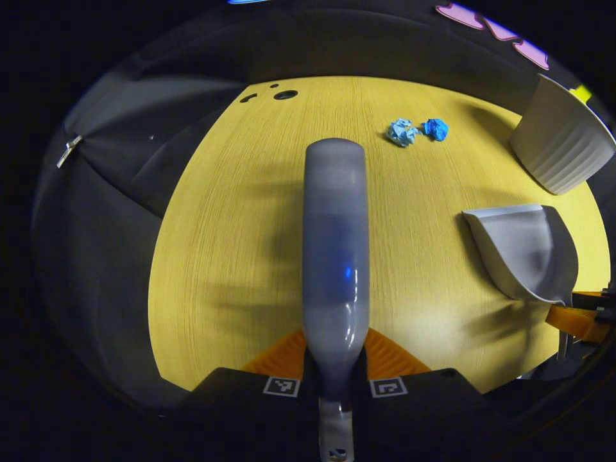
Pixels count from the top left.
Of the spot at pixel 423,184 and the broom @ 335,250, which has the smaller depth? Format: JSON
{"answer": "broom @ 335,250"}
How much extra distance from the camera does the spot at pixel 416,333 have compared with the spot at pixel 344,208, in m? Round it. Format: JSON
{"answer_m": 0.04}
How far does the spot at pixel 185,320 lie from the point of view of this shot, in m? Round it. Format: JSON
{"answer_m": 0.19}
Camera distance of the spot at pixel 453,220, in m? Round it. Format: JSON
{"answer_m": 0.20}
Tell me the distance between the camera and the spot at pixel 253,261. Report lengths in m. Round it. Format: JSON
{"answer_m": 0.21}
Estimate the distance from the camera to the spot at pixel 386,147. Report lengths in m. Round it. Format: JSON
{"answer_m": 0.25}
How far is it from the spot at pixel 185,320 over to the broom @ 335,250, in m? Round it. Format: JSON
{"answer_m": 0.21}
